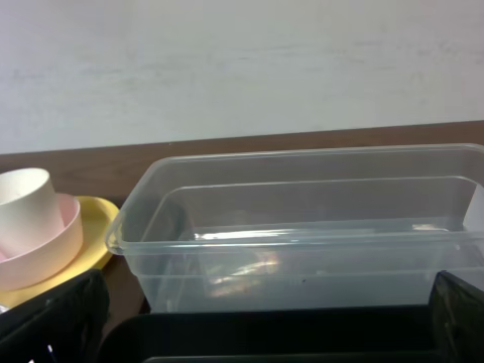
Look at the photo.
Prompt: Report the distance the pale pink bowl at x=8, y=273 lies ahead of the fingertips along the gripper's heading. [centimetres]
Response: 15.7

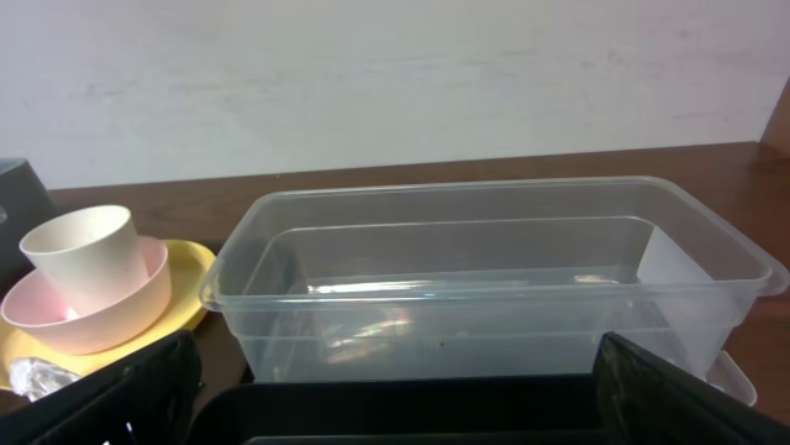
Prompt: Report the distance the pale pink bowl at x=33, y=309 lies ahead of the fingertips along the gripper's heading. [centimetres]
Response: 17.8

